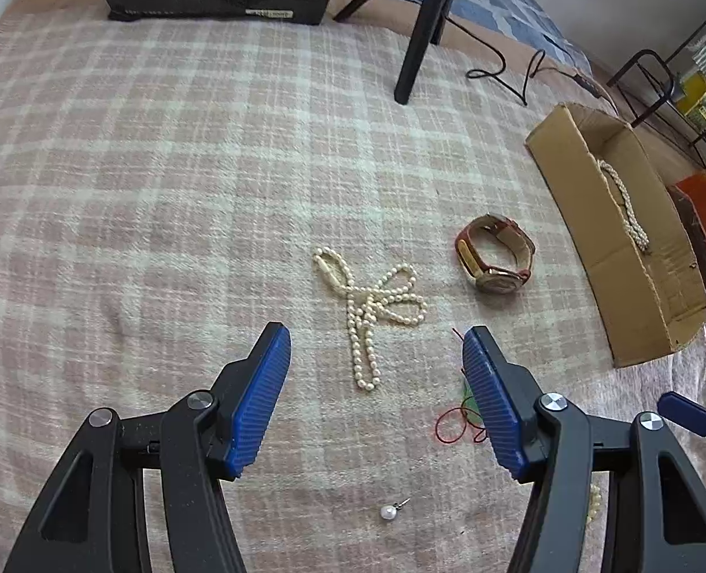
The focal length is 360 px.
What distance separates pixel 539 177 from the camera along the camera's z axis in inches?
12.11

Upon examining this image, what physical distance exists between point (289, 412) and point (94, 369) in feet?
0.363

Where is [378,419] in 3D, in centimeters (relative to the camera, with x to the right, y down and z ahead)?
(1.4, 7.6, 19.3)

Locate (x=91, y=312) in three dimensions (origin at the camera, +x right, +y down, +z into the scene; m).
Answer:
(-0.146, 0.020, 0.160)

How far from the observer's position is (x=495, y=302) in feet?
0.790

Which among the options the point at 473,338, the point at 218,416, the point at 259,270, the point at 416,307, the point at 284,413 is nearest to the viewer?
the point at 218,416

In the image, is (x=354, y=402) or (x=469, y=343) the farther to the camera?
(x=354, y=402)

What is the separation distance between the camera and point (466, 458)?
0.649 ft

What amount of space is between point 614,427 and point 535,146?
1.050 feet

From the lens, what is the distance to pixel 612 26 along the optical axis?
3.847ft

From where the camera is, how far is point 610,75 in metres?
1.478

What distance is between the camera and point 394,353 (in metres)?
0.207

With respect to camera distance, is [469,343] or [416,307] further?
[416,307]

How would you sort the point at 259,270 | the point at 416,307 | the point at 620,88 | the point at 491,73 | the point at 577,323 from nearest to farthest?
the point at 259,270 → the point at 416,307 → the point at 577,323 → the point at 491,73 → the point at 620,88

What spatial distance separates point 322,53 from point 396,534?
37.6 centimetres

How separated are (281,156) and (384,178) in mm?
75

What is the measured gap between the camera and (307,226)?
217mm

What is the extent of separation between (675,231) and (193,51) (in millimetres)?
550

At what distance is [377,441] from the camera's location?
0.618 feet

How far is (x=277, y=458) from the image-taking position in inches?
6.71

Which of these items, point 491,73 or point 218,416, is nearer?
point 218,416

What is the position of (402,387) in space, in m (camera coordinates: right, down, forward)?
(0.028, 0.059, 0.202)

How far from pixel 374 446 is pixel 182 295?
13.4cm
